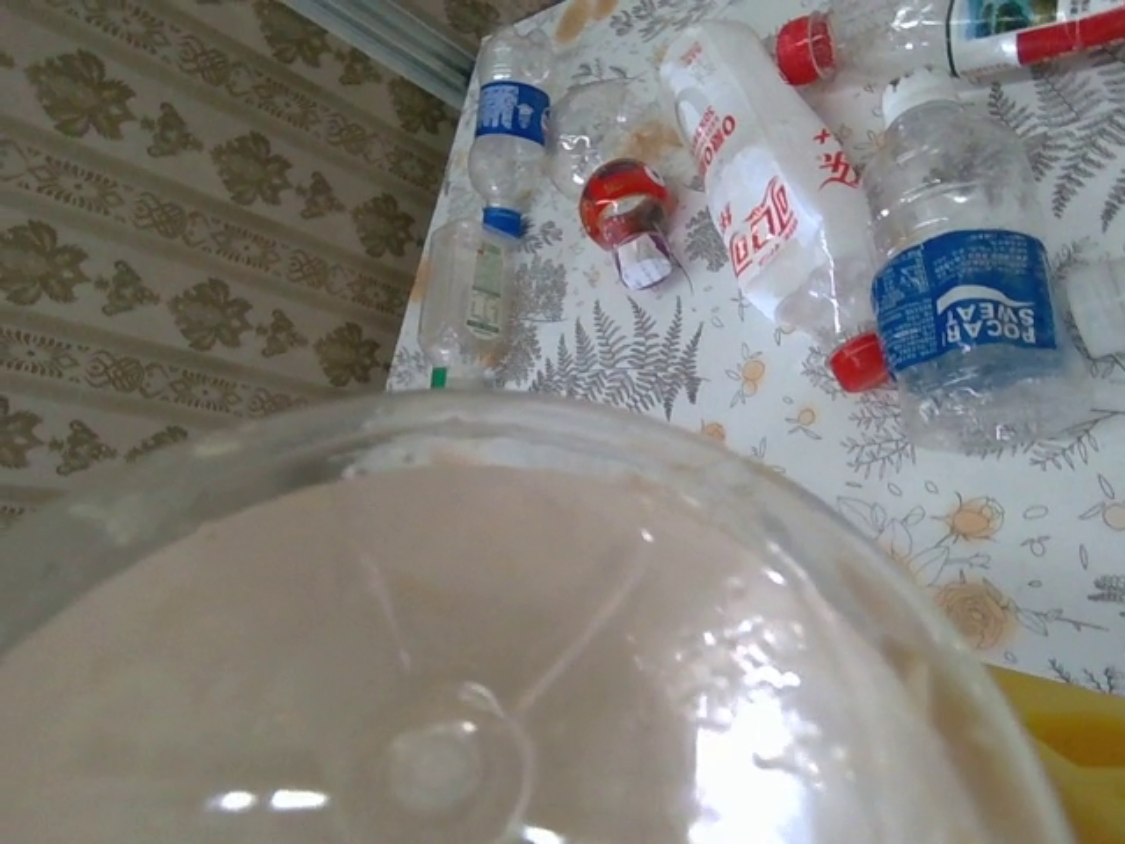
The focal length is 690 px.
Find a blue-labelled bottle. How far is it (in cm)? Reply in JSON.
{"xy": [981, 356], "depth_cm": 23.7}
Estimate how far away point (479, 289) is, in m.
0.517
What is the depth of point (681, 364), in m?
0.413
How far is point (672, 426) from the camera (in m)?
0.398
